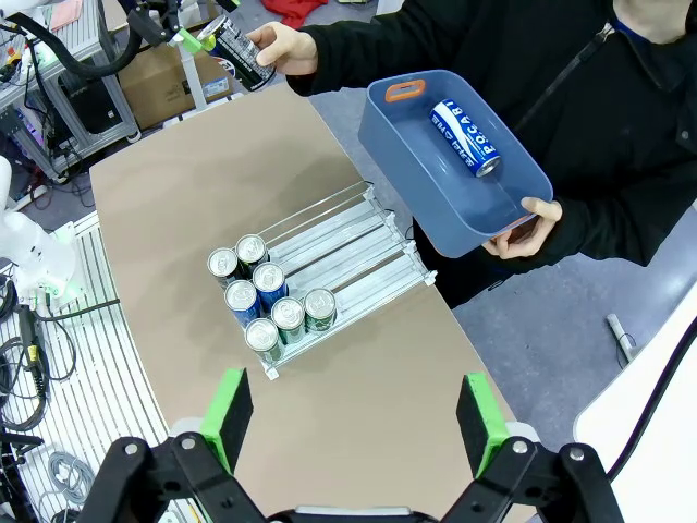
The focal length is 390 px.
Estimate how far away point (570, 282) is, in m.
1.849
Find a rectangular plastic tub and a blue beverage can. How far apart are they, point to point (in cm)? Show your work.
Rectangular plastic tub: pixel (482, 204), depth ≈ 59.6 cm
Blue beverage can: pixel (243, 300), depth ≈ 60.1 cm
Gap in the image plane ≈ 41.1 cm
Depth gap = 60.1 − 59.6 = 0.5 cm
Distance = √(gap in the image plane² + depth gap²) = √(41.1² + 0.5²) = 41.1 cm
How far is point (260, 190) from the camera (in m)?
0.837
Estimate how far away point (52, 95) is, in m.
1.285
